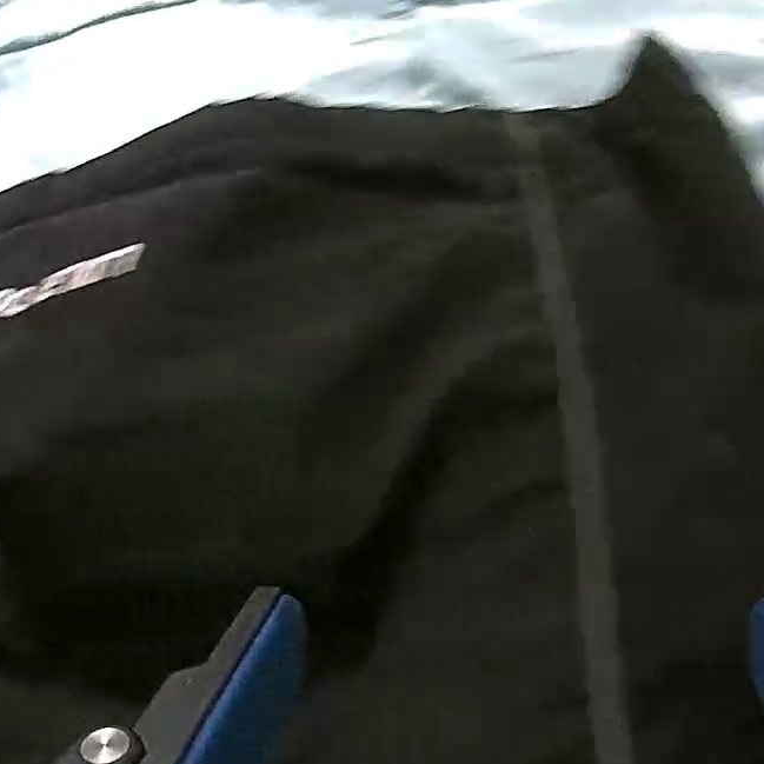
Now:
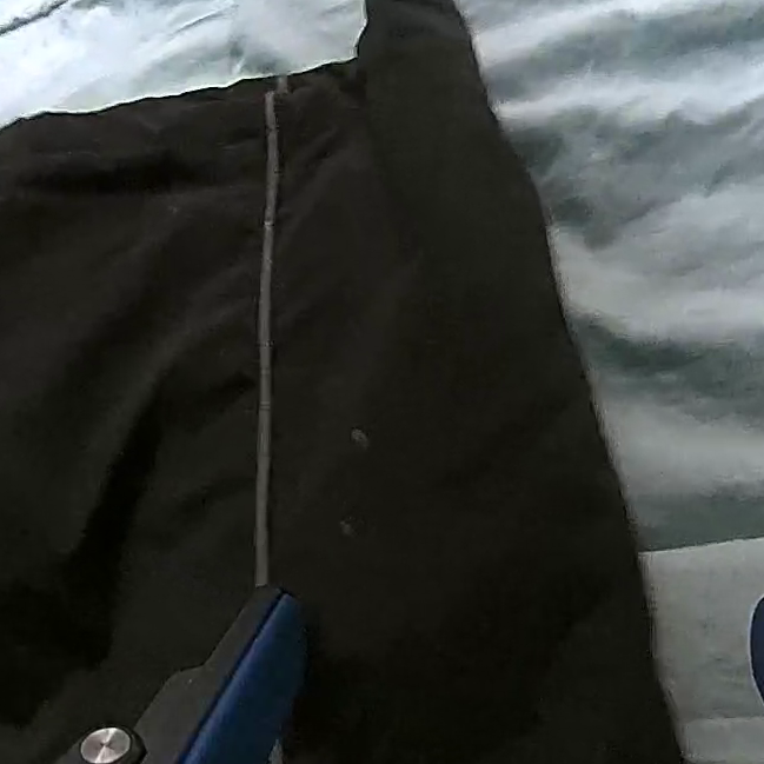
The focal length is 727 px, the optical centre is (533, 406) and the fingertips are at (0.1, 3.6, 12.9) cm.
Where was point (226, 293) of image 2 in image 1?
[520, 310]
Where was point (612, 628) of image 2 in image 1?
out of view
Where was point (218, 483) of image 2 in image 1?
[533, 487]
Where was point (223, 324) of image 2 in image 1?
[519, 339]
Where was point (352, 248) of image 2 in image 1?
[642, 290]
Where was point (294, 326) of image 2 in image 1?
[592, 349]
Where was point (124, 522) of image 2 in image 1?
[407, 518]
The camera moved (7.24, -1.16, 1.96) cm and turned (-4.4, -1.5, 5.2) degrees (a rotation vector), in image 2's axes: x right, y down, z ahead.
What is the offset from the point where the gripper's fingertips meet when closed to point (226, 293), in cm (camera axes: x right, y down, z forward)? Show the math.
Same point in image 1: (520, 310)
Lens distortion: noticeable, but triangulation still works here
Corrected for the turn = (520, 310) rotated by (4.4, 1.5, -5.2) degrees = (528, 253)
Disparity in x = 528 - 226 = 302 px
Pixels from centre = 528 - 533 = -5 px
Depth = (focal length * move right - pixels from centre * move ahead) / disparity = (727 * 7.24 - (-5) * 1.96) / 302 = (5263.48 - (-9.8)) / 302 = 5273.28 / 302 = 17.5 cm
Right of the camera ~ -8.0 cm
Down from the camera ~ -2.9 cm
Offset = (right, down, depth) - fingertips = (-8.0, -2.9, 17.5) - (0.1, 3.6, 12.9) = (-8.1, -6.5, 4.6) cm
Between the fingers? no
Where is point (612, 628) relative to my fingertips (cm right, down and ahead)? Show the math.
Same point in image 1: out of view, so can't triangulate
Depth ~ 15.2 cm
Right of the camera ~ 1.7 cm
Down from the camera ~ 4.8 cm
Offset = (right, down, depth) - fingertips = (1.7, 4.8, 15.2) - (0.1, 3.6, 12.9) = (1.6, 1.2, 2.3) cm
Between the fingers? no
